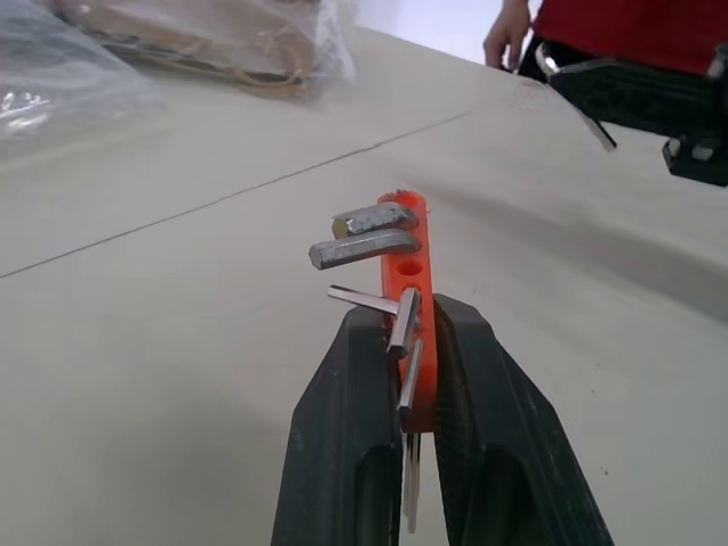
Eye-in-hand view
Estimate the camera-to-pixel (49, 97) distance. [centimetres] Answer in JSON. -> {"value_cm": 23.8}
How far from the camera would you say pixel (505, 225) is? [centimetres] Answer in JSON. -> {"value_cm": 25.6}
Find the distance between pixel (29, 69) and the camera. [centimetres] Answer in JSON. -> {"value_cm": 24.2}
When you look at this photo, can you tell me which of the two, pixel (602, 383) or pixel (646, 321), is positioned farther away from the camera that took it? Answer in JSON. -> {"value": "pixel (646, 321)"}
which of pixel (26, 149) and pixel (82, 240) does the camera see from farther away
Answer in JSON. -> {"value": "pixel (26, 149)"}
